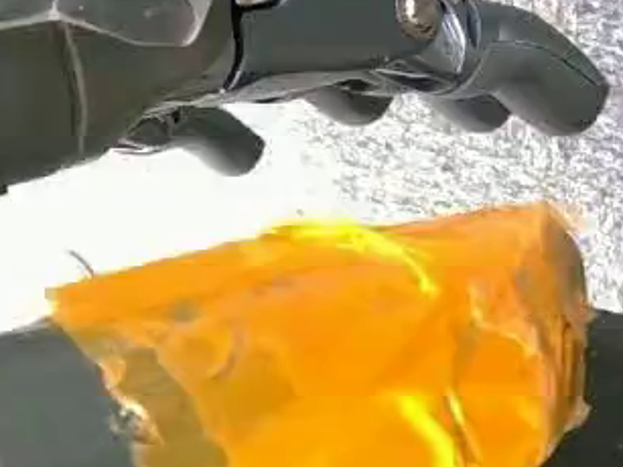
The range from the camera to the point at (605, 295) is 791 mm.
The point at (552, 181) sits 799 mm from the camera.
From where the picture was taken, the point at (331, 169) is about 1039 mm away.
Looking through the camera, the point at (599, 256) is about 784 mm away.
